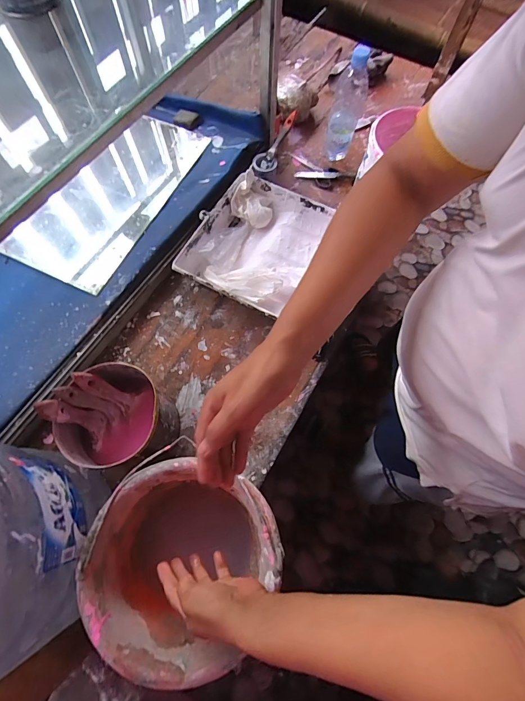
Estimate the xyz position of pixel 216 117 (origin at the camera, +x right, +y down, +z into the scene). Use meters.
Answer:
(-0.113, -0.576, 0.838)

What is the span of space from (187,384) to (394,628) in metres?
0.482

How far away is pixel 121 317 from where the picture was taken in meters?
0.688

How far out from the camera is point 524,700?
0.811 feet

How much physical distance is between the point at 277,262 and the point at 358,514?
919 mm

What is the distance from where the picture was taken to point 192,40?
4.500 feet

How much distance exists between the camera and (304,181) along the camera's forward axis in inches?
33.78

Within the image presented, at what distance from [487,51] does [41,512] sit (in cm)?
59.6

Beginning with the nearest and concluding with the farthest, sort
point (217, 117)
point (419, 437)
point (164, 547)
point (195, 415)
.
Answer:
point (419, 437)
point (195, 415)
point (164, 547)
point (217, 117)

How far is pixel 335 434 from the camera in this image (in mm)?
1357

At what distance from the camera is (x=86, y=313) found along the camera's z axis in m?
0.671

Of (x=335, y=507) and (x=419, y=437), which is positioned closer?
(x=419, y=437)

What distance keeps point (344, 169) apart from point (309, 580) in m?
1.278

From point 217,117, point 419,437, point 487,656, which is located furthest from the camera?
point 217,117

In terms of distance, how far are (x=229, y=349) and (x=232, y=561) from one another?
0.464 metres

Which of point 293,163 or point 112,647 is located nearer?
point 112,647

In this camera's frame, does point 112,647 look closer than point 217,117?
Yes

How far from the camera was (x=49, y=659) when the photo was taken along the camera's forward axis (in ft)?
1.297

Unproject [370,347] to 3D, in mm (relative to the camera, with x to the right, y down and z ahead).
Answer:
(444, -13, 1399)

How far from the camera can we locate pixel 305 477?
50.51 inches

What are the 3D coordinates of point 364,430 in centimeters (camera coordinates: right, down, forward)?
(40.7, 31.7, 135.2)

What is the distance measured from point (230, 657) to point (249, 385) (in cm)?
33.4

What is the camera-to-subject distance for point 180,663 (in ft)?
1.306
